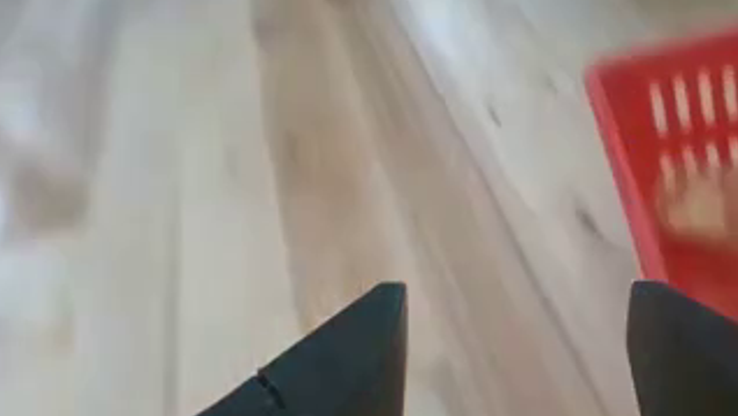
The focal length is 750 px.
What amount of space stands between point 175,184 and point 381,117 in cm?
9.9

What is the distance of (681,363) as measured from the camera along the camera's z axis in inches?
3.31

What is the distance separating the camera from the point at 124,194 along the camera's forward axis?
361mm

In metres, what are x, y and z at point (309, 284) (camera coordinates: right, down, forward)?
(-0.020, 0.027, 0.277)

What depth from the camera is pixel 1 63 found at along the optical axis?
530mm

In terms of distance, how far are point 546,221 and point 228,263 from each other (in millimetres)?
123

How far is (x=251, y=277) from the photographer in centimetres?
29.0

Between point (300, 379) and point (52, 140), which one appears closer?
point (300, 379)

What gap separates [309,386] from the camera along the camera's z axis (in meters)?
0.073

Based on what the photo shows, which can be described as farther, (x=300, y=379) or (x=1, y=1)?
(x=1, y=1)

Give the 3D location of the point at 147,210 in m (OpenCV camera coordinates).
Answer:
(-0.097, 0.001, 0.346)

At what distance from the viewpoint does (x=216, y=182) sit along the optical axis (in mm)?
342

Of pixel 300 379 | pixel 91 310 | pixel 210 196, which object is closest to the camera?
pixel 300 379

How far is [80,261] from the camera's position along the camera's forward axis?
1.104 ft

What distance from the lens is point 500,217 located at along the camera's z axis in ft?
0.894

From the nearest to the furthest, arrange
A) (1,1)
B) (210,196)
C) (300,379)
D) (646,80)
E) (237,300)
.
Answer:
(300,379)
(646,80)
(237,300)
(210,196)
(1,1)

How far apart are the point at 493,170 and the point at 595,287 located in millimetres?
68

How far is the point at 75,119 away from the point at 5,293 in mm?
128

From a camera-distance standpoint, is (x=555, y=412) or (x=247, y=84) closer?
(x=555, y=412)

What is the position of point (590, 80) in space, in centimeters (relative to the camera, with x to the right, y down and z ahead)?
(6.4, -3.7, 21.1)

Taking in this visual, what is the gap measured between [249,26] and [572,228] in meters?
0.260

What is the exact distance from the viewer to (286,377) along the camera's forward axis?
76mm

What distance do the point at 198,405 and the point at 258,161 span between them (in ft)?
0.403
